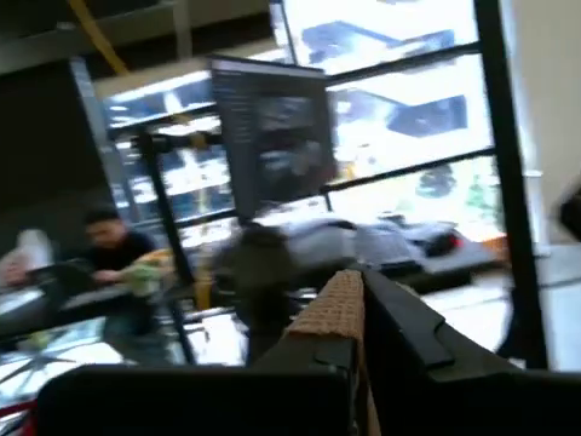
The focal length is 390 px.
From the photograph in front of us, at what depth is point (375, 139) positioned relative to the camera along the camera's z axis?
3.007 metres

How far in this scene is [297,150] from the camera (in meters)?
1.102

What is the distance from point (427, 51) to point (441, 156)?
79.3 centimetres

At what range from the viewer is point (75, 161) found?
299.9 centimetres

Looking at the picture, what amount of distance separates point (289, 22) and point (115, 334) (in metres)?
2.473

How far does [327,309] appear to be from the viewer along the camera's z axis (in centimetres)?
7.7

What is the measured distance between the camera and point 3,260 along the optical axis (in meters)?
2.941

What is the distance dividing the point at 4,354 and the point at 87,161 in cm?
152.5

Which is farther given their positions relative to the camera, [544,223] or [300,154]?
[544,223]

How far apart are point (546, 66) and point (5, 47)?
385.4cm

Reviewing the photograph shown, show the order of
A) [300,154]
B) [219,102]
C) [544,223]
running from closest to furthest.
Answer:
[219,102] → [300,154] → [544,223]

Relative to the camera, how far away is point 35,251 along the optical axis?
2.889 metres

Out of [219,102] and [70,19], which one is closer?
[219,102]

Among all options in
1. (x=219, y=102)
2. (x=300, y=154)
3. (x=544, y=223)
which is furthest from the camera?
(x=544, y=223)

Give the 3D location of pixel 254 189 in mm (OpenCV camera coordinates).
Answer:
(-82, -66, 925)

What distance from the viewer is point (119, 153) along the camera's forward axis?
9.833 ft

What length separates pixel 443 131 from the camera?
2954 millimetres

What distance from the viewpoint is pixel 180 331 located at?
2.210 meters

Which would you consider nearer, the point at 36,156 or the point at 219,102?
the point at 219,102

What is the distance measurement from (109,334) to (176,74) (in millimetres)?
1857

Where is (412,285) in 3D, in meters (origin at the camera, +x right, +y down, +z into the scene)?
(0.267, 0.147, 0.843)

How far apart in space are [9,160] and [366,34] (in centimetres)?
281.6

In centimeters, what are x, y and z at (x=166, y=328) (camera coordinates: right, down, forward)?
(-72.4, 65.0, 232.8)
